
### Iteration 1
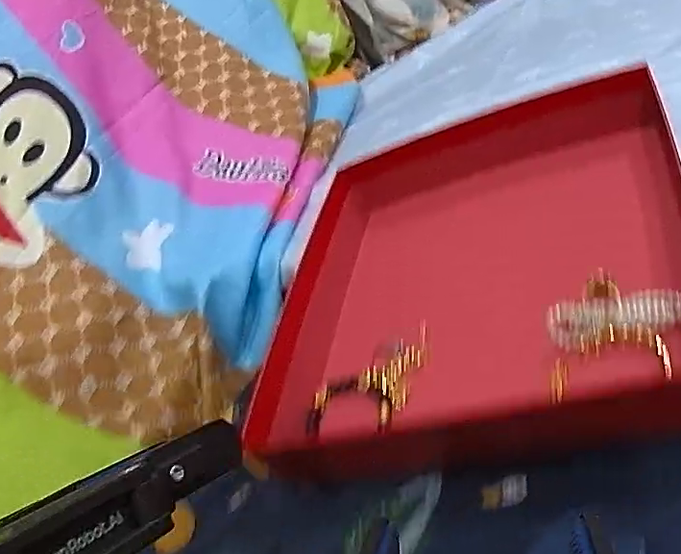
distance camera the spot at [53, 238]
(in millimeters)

511 mm

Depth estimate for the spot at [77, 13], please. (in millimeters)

618 mm

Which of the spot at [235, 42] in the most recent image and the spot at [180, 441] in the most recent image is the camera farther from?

the spot at [235, 42] in the most recent image

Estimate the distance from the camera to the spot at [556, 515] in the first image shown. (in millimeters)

215 mm


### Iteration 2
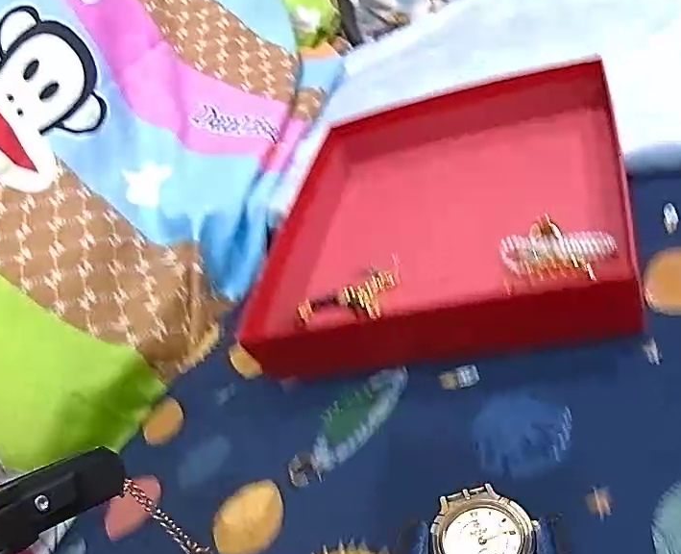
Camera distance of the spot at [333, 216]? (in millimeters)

500 mm

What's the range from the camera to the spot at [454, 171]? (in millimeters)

465 mm

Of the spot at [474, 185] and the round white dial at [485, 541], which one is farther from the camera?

the spot at [474, 185]


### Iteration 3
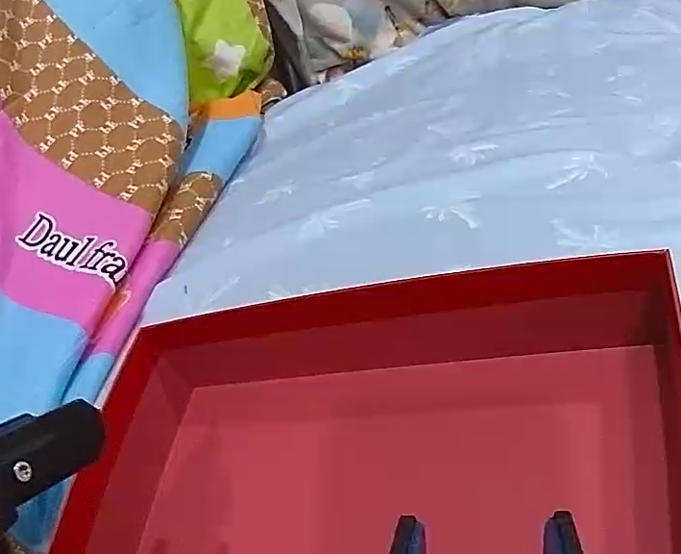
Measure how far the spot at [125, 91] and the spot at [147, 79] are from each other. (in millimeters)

29 mm

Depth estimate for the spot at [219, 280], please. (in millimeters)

411 mm

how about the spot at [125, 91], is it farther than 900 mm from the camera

no

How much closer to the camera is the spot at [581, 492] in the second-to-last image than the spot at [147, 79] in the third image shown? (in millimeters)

353 mm

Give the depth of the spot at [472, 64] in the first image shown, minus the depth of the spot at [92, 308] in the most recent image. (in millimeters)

362 mm

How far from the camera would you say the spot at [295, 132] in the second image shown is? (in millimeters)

698 mm

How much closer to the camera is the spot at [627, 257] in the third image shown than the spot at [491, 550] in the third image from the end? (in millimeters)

36 mm

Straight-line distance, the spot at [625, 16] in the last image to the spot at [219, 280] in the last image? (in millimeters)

647 mm

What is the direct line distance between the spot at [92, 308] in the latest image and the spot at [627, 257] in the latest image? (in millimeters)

353 mm

